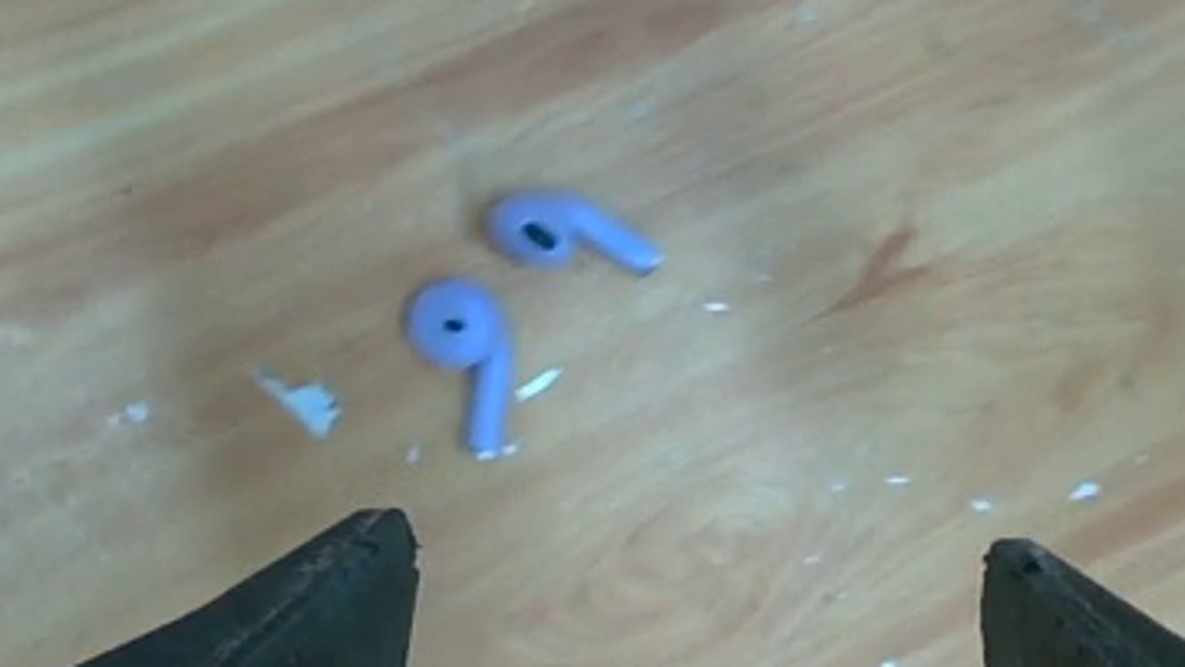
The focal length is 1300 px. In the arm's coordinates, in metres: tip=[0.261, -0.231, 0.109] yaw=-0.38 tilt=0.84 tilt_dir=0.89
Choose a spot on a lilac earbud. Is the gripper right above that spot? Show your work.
Lilac earbud: at (457, 328)
Spot straight below the gripper: (531, 452)
Gap right in the image ≈ -0.015 m
Gap up in the image ≈ 0.023 m
Image right, in the arm's axes = (cos(yaw), sin(yaw)) = (cos(-0.38), sin(-0.38)) = (0.929, -0.371)
Image up, in the arm's axes = (-sin(yaw), cos(yaw)) = (0.371, 0.929)
Move = gap right * image right + gap up * image up = -0.015 * (0.929, -0.371) + 0.023 * (0.371, 0.929) = (-0.005, 0.027) m
New position = tip + move = (0.261, -0.231) + (-0.005, 0.027) = (0.256, -0.204) m
Distance to move = sqrt((-0.005)^2 + 0.027^2) = 0.027 m
Lined up (within 0.02 m)? 0.027 >= 0.02, so no
